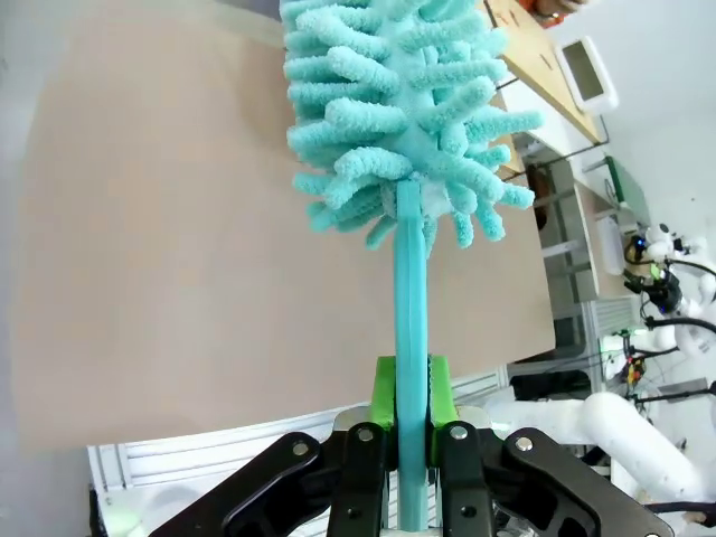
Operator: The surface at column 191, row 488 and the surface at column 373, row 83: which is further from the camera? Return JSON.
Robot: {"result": "surface at column 191, row 488"}
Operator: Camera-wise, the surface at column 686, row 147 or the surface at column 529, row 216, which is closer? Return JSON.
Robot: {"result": "surface at column 529, row 216"}
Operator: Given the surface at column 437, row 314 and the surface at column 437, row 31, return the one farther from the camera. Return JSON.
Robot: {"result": "surface at column 437, row 314"}
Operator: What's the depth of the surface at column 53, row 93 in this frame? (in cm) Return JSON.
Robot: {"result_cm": 37.6}
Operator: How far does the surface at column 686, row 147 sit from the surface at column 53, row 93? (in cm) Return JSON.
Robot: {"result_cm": 398.9}
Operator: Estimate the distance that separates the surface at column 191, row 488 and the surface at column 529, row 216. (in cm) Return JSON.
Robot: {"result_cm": 106.9}
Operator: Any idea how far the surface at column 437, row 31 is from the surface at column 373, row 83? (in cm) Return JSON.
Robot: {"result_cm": 2.9}
